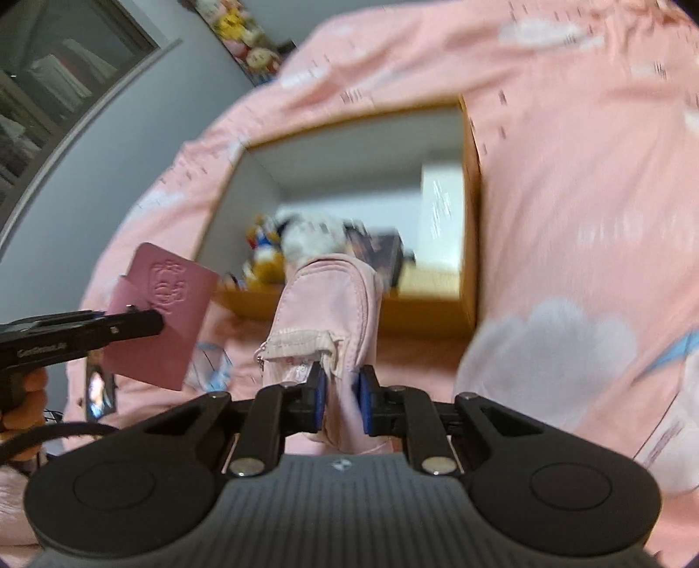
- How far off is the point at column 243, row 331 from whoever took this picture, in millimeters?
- About 404 millimeters
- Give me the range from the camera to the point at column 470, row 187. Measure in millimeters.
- About 256 millimeters
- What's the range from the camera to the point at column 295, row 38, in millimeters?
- About 1612 millimeters
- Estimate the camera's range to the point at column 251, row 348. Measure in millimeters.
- About 388 millimeters
